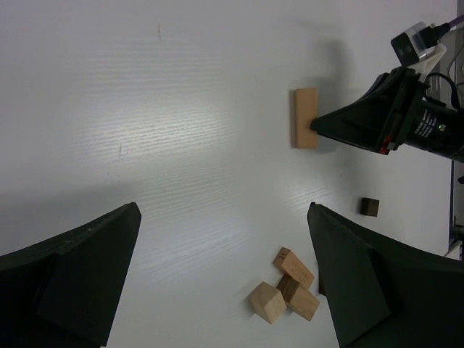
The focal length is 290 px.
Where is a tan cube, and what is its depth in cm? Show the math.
Location: (266, 299)
Endpoints: (255, 289), (280, 314)
Size in pixels = sqrt((280 - 255)**2 + (314 - 289)**2) = 35 px
True size ~ 4.1 cm
Distance from the camera = focal length * true size / size in pixels = 290 * 4.1 / 35 = 34.0 cm
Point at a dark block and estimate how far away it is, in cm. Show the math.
Location: (370, 206)
Endpoints: (360, 205), (378, 208)
Size in pixels = sqrt((378 - 360)**2 + (208 - 205)**2) = 18 px
True size ~ 3.0 cm
Distance from the camera = focal length * true size / size in pixels = 290 * 3.0 / 18 = 48.3 cm
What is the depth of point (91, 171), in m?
0.229
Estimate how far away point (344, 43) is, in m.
0.415
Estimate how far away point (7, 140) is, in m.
0.195
